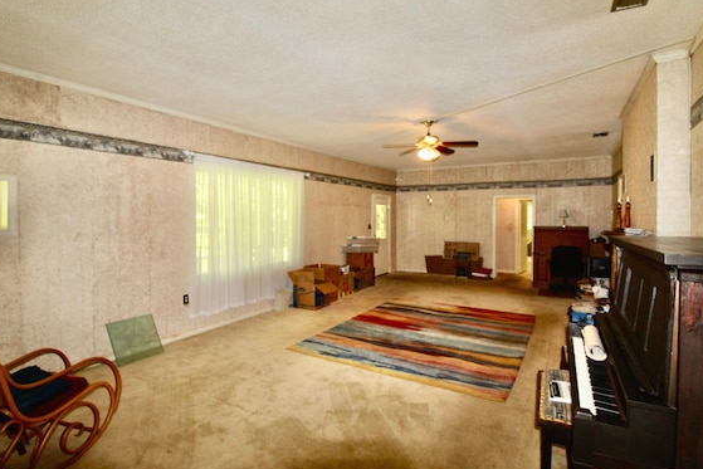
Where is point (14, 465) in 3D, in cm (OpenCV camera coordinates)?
(-198, 135, 207)

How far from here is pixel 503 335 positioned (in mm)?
4430

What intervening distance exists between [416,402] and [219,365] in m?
1.94

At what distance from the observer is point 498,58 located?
2.85 meters

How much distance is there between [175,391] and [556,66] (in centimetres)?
417

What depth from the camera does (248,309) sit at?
17.3 ft

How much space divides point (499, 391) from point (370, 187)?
602 cm

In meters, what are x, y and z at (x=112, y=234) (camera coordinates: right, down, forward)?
(-2.43, 0.00, 3.60)

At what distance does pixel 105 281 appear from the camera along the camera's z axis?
3556 millimetres

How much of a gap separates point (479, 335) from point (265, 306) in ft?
10.2

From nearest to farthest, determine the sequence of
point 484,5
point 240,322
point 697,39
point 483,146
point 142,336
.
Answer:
1. point 484,5
2. point 697,39
3. point 142,336
4. point 240,322
5. point 483,146

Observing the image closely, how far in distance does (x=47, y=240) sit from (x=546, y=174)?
28.7 feet

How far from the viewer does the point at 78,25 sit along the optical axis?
2282 millimetres

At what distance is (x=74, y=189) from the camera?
3326mm

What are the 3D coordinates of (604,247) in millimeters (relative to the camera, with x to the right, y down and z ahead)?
(4313, 212, 6271)

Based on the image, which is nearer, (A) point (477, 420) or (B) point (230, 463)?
(B) point (230, 463)

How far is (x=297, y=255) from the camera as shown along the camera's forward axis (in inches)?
238

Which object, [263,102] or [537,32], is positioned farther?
[263,102]

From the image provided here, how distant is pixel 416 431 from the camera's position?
244 centimetres

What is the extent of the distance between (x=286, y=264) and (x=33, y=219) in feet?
11.0

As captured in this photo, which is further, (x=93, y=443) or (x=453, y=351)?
(x=453, y=351)

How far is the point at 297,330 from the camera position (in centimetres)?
464

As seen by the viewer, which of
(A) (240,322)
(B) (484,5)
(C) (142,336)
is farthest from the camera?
(A) (240,322)
